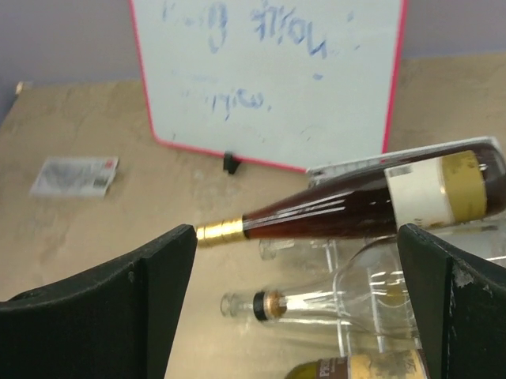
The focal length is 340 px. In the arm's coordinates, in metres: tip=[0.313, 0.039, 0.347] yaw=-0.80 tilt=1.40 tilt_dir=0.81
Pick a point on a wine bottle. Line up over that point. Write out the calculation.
Wine bottle: at (401, 365)
Spot straight below the gripper: (344, 310)
Gap right in the image ≈ 0.045 m
Gap up in the image ≈ -0.047 m
Image right, in the arm's axes = (cos(yaw), sin(yaw)) = (cos(-0.80), sin(-0.80)) = (0.697, -0.717)
Image up, in the arm's axes = (-sin(yaw), cos(yaw)) = (0.717, 0.697)
Move = gap right × image right + gap up × image up = 0.045 × (0.697, -0.717) + (-0.047) × (0.717, 0.697) = (-0.002, -0.065) m
New position = tip + move = (0.313, 0.039) + (-0.002, -0.065) = (0.311, -0.026) m
Length of the move = √((-0.002)² + (-0.065)²) = 0.065 m
Already lined up (within 0.02 m)? 0.065 ≥ 0.02, so no
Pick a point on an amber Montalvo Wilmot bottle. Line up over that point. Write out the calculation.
Amber Montalvo Wilmot bottle: at (440, 189)
Spot straight below the gripper: (344, 310)
Gap right in the image ≈ 0.097 m
Gap up in the image ≈ 0.094 m
Image right, in the arm's axes = (cos(yaw), sin(yaw)) = (cos(-0.80), sin(-0.80)) = (0.697, -0.717)
Image up, in the arm's axes = (-sin(yaw), cos(yaw)) = (0.717, 0.697)
Move = gap right × image right + gap up × image up = 0.097 × (0.697, -0.717) + 0.094 × (0.717, 0.697) = (0.135, -0.004) m
New position = tip + move = (0.313, 0.039) + (0.135, -0.004) = (0.448, 0.035) m
Length of the move = √(0.135² + (-0.004)²) = 0.135 m
Already lined up (within 0.02 m)? 0.135 ≥ 0.02, so no
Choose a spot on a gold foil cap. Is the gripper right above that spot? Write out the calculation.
Gold foil cap: at (224, 232)
Spot straight below the gripper: (344, 310)
Gap right in the image ≈ -0.124 m
Gap up in the image ≈ 0.084 m
Image right, in the arm's axes = (cos(yaw), sin(yaw)) = (cos(-0.80), sin(-0.80)) = (0.697, -0.717)
Image up, in the arm's axes = (-sin(yaw), cos(yaw)) = (0.717, 0.697)
Move = gap right × image right + gap up × image up = -0.124 × (0.697, -0.717) + 0.084 × (0.717, 0.697) = (-0.026, 0.147) m
New position = tip + move = (0.313, 0.039) + (-0.026, 0.147) = (0.287, 0.186) m
Length of the move = √((-0.026)² + 0.147²) = 0.149 m
Lined up (within 0.02 m)? 0.149 ≥ 0.02, so no
